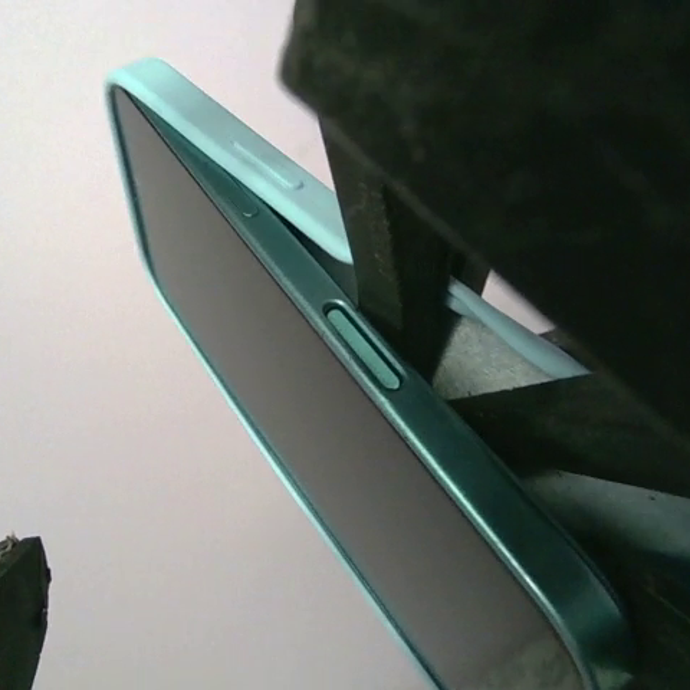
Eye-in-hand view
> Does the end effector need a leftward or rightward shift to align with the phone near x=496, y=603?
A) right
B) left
A) right
